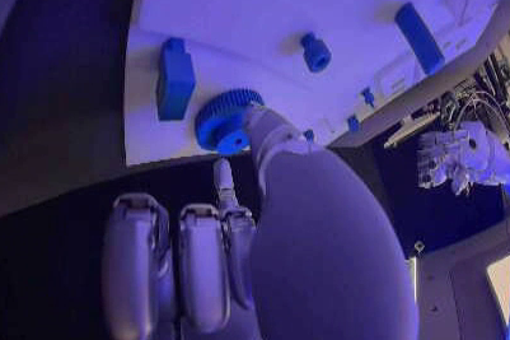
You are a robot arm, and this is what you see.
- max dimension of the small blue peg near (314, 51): 2 cm
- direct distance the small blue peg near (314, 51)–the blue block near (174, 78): 6 cm
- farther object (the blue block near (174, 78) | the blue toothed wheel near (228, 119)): the blue toothed wheel
